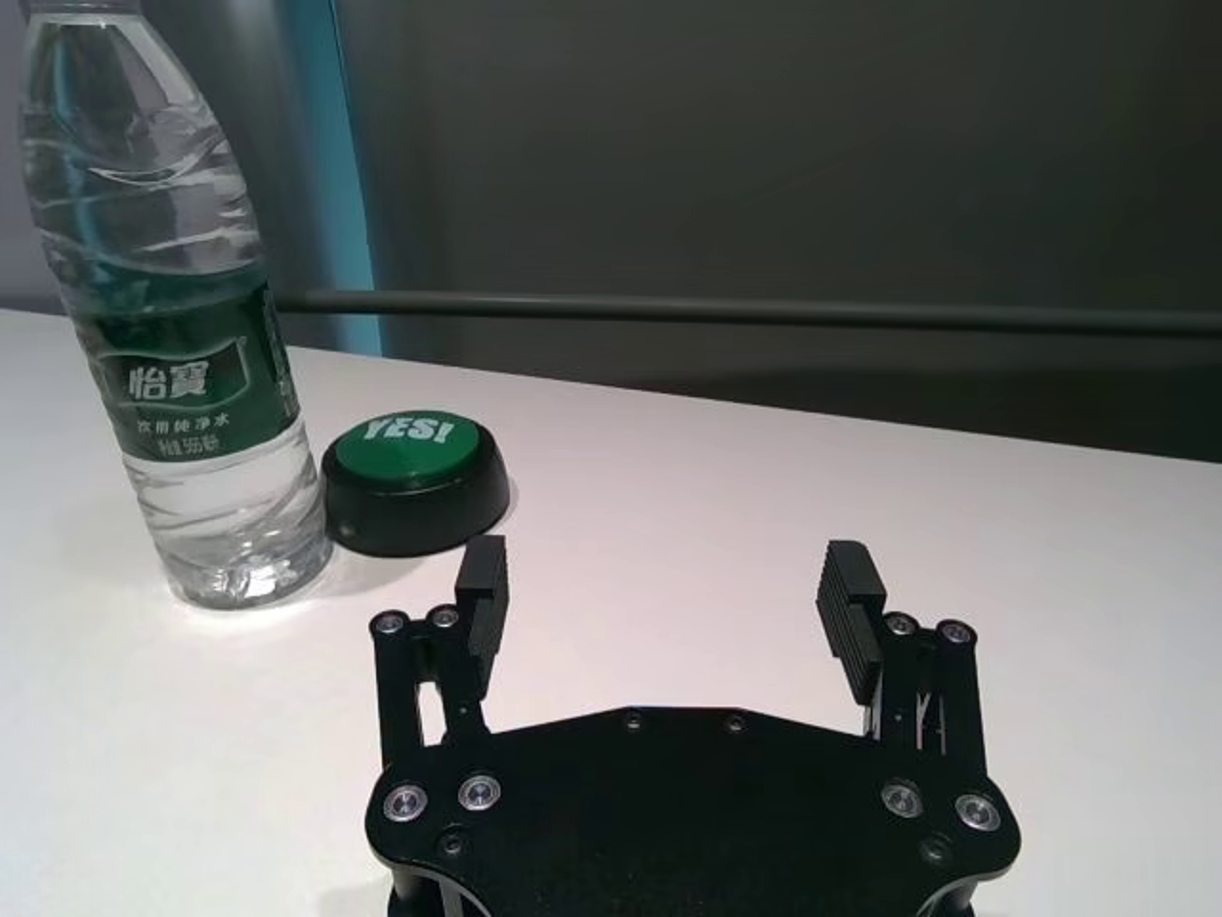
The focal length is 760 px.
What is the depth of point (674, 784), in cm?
10.3
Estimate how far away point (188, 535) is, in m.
0.27
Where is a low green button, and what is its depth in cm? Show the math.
Pixel: (415, 480)
Endpoints: (328, 494), (506, 473)
Apparent size = √((506 - 328)² + (494 - 473)²) = 179 px
True size ≈ 7.8 cm
Depth = focal length × true size / apparent size = 760 × 7.8 / 179 = 33.1 cm
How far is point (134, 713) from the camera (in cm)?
24.6
